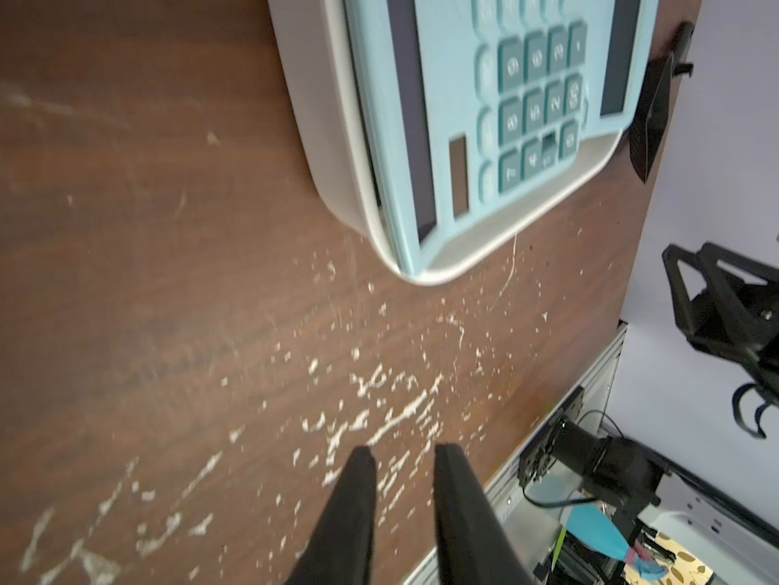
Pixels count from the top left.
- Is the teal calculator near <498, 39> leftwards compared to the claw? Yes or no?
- no
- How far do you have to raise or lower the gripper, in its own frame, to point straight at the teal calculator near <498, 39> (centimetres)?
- 9.6 cm up
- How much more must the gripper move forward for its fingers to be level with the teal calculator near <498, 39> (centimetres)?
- roughly 10.2 cm
